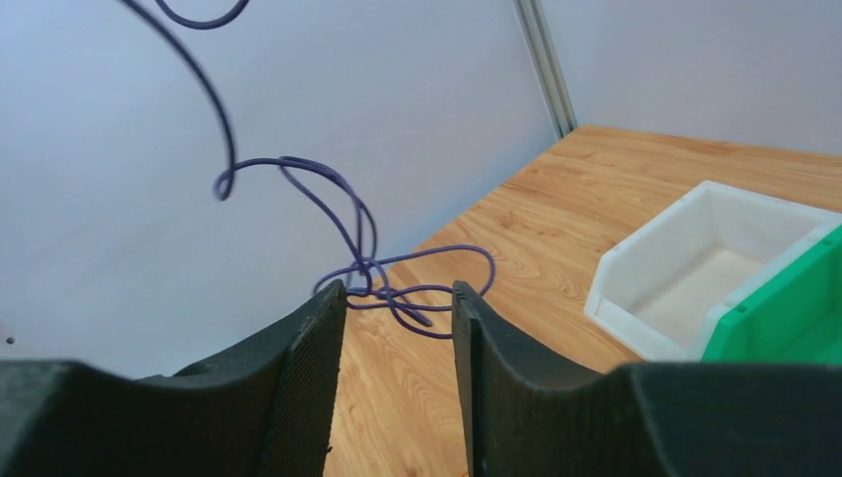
The vertical direction in the picture that takes the green plastic bin at (781, 327) to the white bin at (717, 243) is up.
For horizontal centring in the image, the green plastic bin at (781, 327) has to move to the left.
From the camera's view, the hand is located, with respect to the white bin at (717, 243), on the left.
